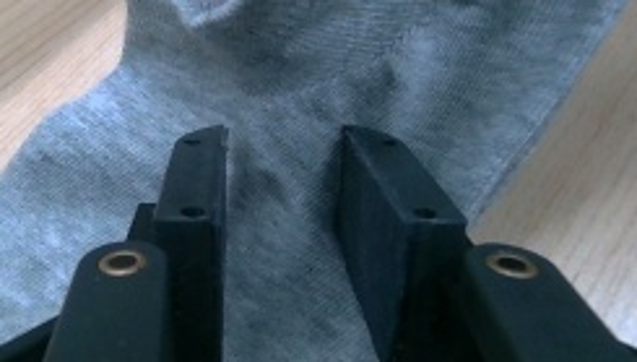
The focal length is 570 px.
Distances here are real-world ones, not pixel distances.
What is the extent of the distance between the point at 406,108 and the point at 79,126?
0.201 feet

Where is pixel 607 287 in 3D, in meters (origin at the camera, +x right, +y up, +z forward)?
(0.051, -0.019, 0.112)

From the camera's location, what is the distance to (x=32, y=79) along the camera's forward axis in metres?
0.130

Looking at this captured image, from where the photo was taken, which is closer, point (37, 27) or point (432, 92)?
point (432, 92)

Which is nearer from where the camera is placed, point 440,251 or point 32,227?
point 440,251

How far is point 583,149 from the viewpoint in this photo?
0.411ft

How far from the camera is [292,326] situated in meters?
0.093

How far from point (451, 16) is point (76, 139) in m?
0.072

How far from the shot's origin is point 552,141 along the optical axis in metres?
0.126

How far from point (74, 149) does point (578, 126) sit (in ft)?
0.341

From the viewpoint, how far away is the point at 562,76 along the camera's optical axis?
10.0cm

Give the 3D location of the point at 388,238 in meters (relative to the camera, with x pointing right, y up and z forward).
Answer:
(0.008, -0.007, 0.074)

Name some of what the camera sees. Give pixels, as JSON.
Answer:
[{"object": "grey sock", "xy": [357, 37]}]

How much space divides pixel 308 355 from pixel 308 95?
0.043m

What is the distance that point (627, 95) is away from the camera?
0.431ft

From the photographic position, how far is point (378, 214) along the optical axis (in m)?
0.078

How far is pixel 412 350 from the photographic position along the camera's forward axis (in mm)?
73

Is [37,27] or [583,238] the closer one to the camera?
[583,238]
